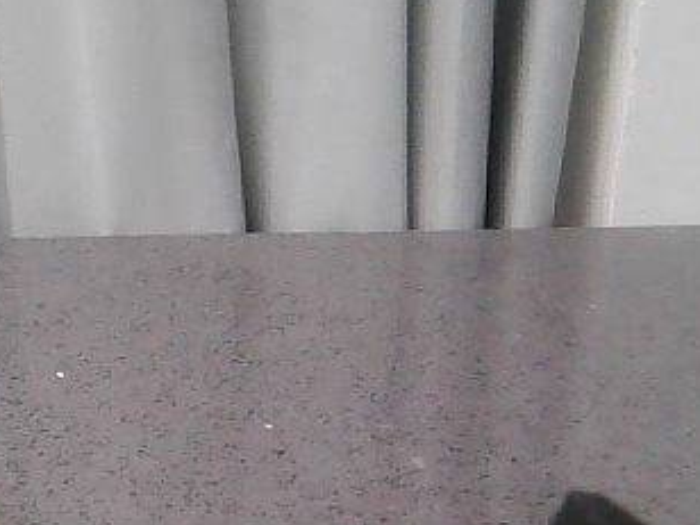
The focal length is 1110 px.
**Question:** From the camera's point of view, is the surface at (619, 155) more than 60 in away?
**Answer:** No

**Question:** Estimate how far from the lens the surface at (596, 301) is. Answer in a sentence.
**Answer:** Relative to the camera, the surface at (596, 301) sits at a depth of 26.2 in.

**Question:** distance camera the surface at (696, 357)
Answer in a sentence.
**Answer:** The estimated depth of the surface at (696, 357) from the camera is 23.7 in.

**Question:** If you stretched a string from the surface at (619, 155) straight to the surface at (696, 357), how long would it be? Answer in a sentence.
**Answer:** The Euclidean distance from the surface at (619, 155) to the surface at (696, 357) measures 7.6 in.

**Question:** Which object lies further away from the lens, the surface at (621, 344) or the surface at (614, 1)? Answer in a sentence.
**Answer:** Between the surface at (614, 1) and the surface at (621, 344), the one that lies farther from the camera is the surface at (614, 1).

